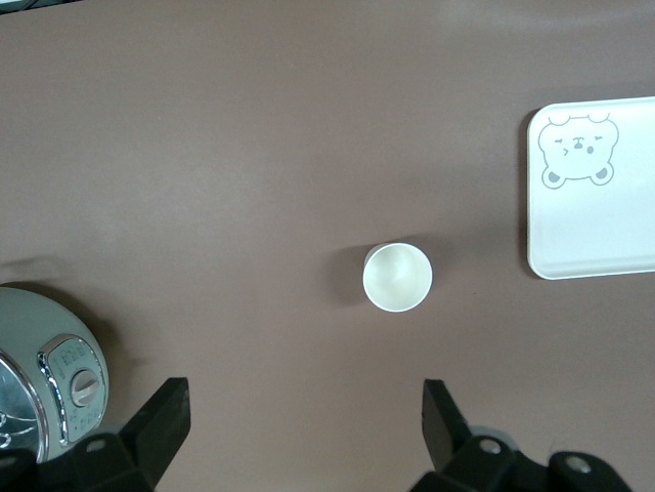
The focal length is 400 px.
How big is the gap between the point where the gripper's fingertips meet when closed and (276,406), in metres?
0.418

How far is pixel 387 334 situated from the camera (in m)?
0.536

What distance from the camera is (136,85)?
485 millimetres

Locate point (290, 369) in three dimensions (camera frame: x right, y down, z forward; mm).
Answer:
(-55, 162, 541)

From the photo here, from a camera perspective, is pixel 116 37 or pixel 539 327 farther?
pixel 539 327

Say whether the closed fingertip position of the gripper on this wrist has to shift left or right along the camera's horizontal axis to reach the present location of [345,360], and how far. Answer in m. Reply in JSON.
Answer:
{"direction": "right", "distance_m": 0.030}

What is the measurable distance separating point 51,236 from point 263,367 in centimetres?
32.5

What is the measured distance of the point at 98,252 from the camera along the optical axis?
0.513m

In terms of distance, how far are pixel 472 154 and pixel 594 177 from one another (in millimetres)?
162

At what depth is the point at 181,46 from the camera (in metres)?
0.479

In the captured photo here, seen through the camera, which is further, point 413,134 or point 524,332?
point 524,332

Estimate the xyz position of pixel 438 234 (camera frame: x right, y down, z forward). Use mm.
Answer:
(140, -21, 517)

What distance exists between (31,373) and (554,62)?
27.37 inches

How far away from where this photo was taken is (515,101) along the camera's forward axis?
494 mm

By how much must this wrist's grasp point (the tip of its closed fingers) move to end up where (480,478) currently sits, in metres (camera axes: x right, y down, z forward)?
(0.045, -0.010, -0.073)

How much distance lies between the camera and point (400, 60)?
486 mm

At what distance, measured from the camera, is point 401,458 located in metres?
0.562

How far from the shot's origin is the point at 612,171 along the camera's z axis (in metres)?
0.507

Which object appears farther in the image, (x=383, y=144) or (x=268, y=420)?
(x=268, y=420)

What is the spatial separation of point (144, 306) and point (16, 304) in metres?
0.136

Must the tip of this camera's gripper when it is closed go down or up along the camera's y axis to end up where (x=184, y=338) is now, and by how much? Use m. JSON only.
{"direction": "down", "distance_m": 0.056}

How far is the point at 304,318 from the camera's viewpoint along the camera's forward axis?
531 mm

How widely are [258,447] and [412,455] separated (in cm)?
22.0

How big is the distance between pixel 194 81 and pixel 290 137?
0.134 meters

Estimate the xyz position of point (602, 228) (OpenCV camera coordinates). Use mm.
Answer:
(357, -29, 517)
